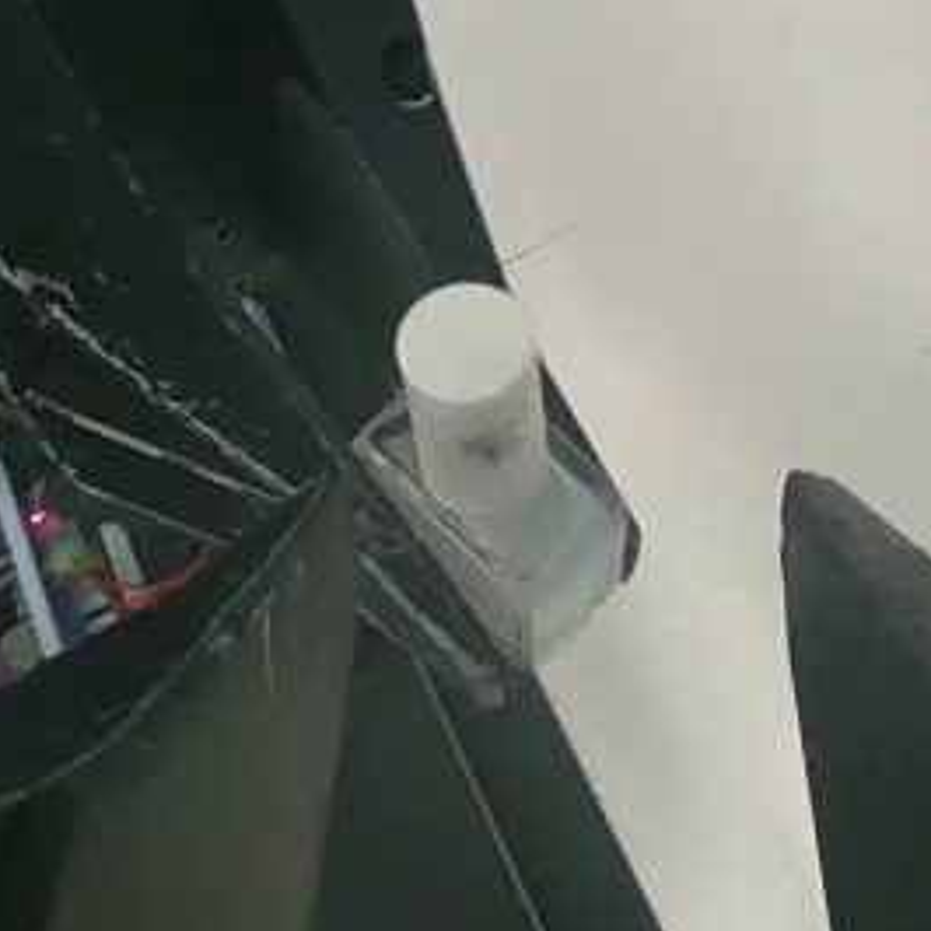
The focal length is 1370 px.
Is the white cap at pixel column 463, row 337 too big across to fit between gripper fingers set to 3.2 cm?
No
The small bottle is the goal: which vertical direction on screen gets the white cap at pixel column 463, row 337 there?
Down
